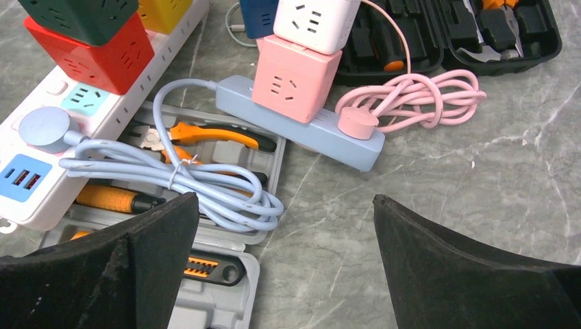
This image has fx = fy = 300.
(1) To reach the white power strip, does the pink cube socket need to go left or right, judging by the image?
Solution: Left
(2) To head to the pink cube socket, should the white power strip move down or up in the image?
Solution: Up
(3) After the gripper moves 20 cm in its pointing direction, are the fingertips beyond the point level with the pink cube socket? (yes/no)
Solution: Yes
